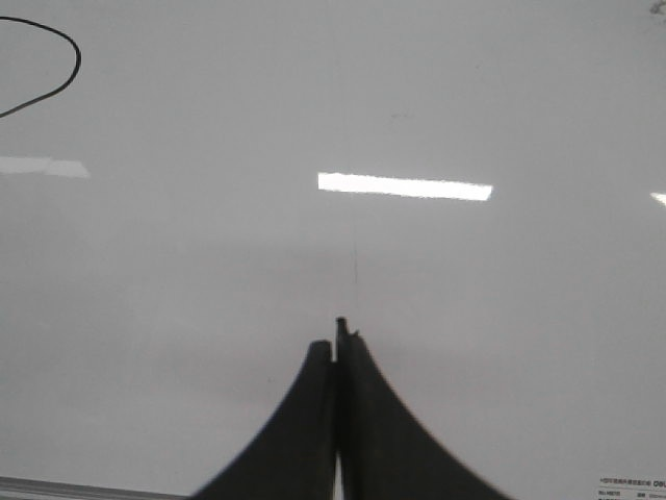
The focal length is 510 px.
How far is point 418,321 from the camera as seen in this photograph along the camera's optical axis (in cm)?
29.4

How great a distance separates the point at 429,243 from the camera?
0.985 feet

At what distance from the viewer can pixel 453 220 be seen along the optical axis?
11.87 inches

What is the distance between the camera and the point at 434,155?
30.6 centimetres

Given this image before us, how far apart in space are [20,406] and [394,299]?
0.23 m

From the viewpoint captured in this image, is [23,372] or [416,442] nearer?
[416,442]

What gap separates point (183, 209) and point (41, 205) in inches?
3.53

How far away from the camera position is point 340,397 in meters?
0.09

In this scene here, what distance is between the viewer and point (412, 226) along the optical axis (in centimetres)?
30.2

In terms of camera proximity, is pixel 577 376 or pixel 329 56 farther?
pixel 329 56

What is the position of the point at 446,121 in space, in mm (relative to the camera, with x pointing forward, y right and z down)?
(307, 70, -70)

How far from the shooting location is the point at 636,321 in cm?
29.0

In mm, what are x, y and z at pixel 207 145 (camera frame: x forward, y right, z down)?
(314, -75, -57)

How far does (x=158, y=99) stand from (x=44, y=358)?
0.17 m

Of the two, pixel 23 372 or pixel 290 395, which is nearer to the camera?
pixel 290 395

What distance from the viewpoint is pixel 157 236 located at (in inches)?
12.15

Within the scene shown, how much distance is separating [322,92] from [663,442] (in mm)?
275
